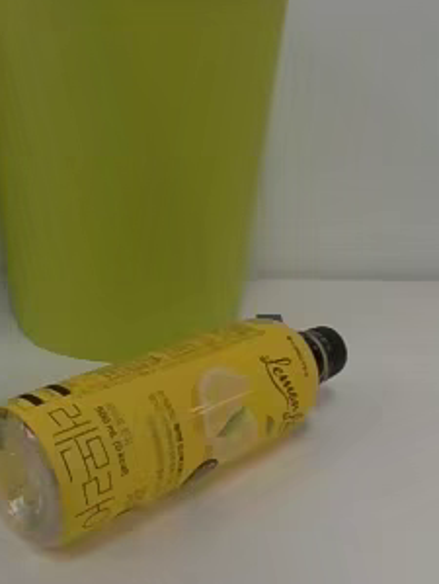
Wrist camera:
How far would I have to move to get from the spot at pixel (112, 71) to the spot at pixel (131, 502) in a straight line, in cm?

The real-world distance between the spot at pixel (112, 71) and the spot at pixel (131, 502) is approximately 22 cm.

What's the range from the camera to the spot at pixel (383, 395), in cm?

The spot at pixel (383, 395) lies at roughly 46 cm from the camera.

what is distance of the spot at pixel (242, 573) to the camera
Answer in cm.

Along the camera's viewing axis, the spot at pixel (242, 573) is 30 cm out.

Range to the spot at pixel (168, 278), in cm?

From where the picture was taken, the spot at pixel (168, 278) is about 47 cm away.

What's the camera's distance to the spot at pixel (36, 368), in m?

In camera coordinates, the spot at pixel (36, 368) has a depth of 0.47 m.

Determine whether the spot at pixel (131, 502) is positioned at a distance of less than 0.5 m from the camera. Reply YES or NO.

YES.

